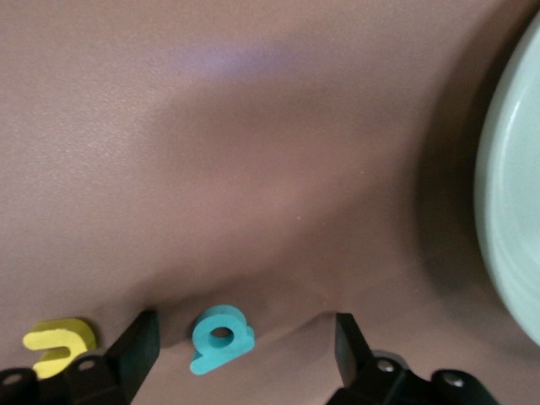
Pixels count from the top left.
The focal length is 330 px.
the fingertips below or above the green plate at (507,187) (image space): below
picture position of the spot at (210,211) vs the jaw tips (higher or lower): higher
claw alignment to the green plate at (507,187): 11 centimetres right and 7 centimetres up
